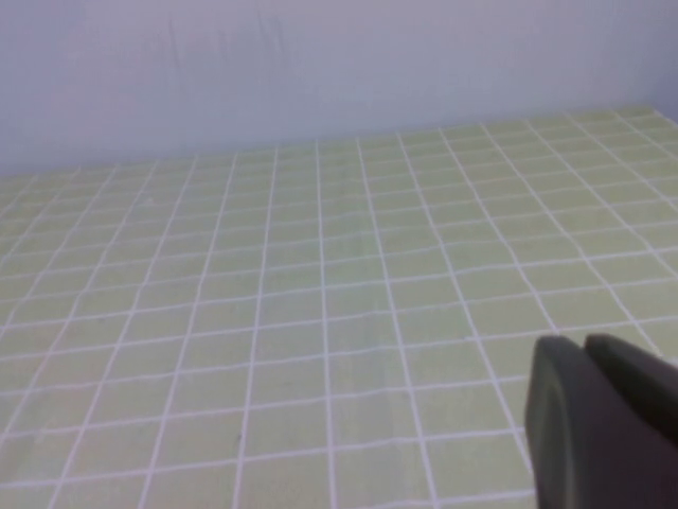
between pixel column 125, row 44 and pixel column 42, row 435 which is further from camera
Farther: pixel column 125, row 44
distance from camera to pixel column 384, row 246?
Looks like 53 centimetres.
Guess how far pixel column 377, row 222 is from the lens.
I'd estimate 57 centimetres.
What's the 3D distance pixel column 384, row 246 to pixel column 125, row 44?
40 centimetres or so.
